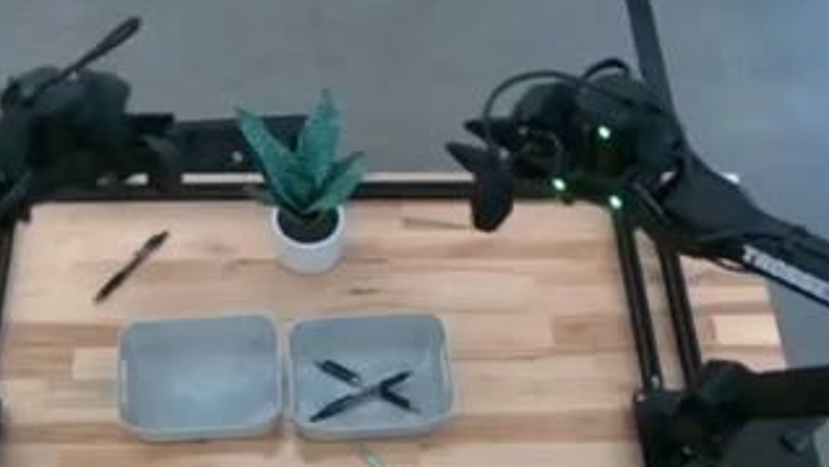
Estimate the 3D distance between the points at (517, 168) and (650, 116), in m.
0.16
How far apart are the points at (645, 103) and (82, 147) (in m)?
0.53
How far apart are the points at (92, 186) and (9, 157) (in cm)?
10.0
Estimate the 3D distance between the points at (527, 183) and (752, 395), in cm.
31.7
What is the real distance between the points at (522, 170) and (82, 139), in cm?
44.5
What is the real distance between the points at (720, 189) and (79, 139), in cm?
60.7
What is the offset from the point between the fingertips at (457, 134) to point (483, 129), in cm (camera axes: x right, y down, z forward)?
2.8, -0.5, -0.3
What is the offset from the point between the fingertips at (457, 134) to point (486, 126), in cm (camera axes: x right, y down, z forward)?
3.0, -0.7, -0.8
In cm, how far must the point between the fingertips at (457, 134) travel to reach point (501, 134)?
4.7
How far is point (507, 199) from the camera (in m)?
0.83
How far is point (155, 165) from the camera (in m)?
0.83
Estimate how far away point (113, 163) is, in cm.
85.4
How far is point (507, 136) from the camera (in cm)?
89.9
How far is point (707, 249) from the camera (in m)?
0.75
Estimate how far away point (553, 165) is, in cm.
81.8
